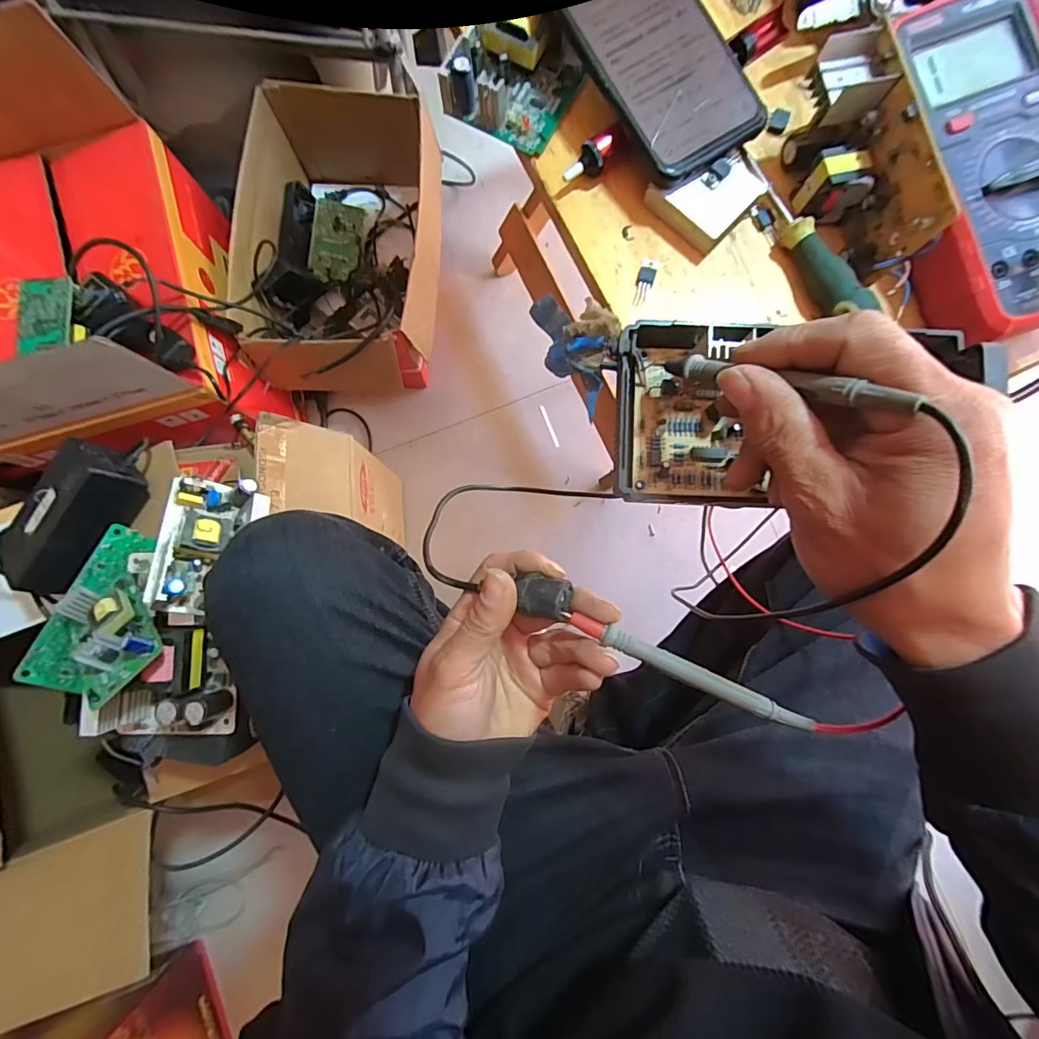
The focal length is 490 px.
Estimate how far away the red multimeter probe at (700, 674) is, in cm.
25.3
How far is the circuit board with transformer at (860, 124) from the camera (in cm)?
27.5
